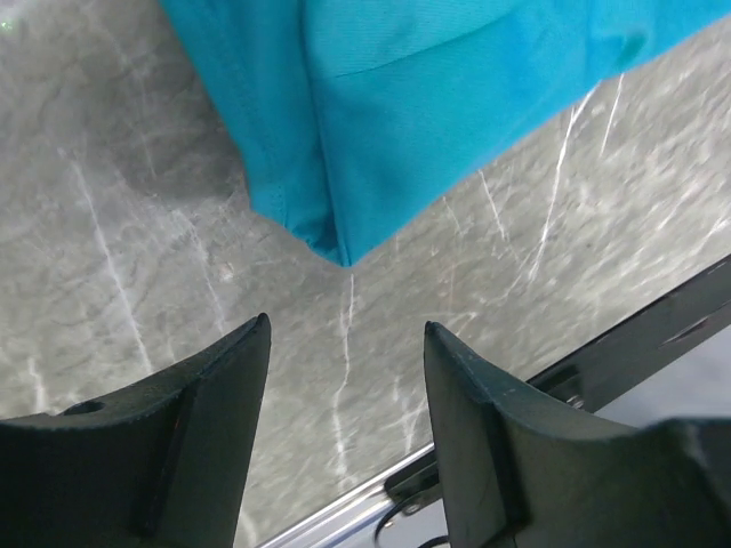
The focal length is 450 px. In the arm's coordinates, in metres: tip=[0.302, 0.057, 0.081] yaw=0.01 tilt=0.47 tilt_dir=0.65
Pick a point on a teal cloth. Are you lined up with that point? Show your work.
Teal cloth: at (359, 105)
Going straight down, the gripper lands at: (299, 244)
Gap right in the picture ≈ 0.024 m
Gap up in the picture ≈ 0.059 m
Picture right, in the arm's axes = (cos(yaw), sin(yaw)) = (cos(0.01), sin(0.01)) = (1.000, 0.010)
Picture up, in the arm's axes = (-sin(yaw), cos(yaw)) = (-0.010, 1.000)
Move = gap right * picture right + gap up * picture up = 0.024 * (1.000, 0.010) + 0.059 * (-0.010, 1.000) = (0.023, 0.059) m
New position = tip + move = (0.302, 0.057) + (0.023, 0.059) = (0.325, 0.116) m
Distance to move = sqrt(0.023^2 + 0.059^2) = 0.063 m
Lined up (within 0.02 m)? 0.063 >= 0.02, so no
